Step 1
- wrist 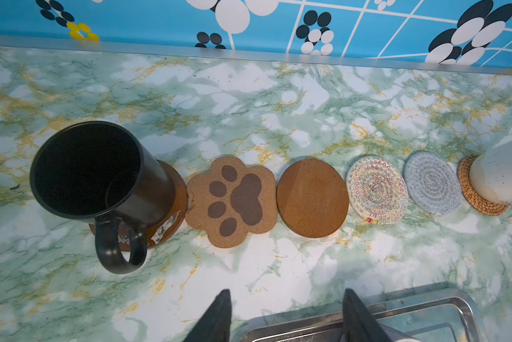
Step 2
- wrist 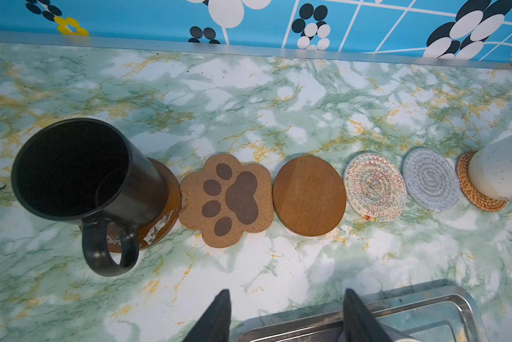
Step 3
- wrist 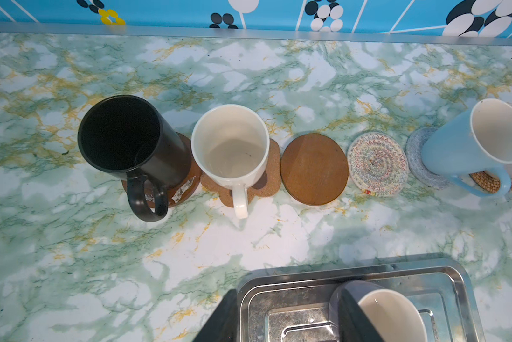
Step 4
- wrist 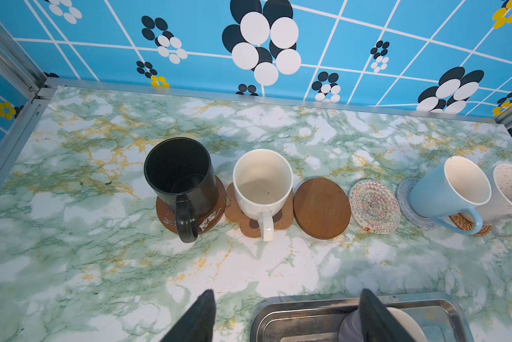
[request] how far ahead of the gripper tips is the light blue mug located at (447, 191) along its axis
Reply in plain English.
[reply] The approach depth from the fingertips to the light blue mug located at (447, 191) is about 9.2 in.
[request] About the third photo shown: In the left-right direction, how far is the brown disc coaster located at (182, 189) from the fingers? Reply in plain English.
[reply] The off-center distance of the brown disc coaster located at (182, 189) from the gripper centerline is 5.7 in left.
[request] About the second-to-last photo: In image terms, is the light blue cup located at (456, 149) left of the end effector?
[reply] No.
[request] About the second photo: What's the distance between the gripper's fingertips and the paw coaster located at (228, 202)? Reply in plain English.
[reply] From the end effector fingertips to the paw coaster located at (228, 202) it is 8.2 in.
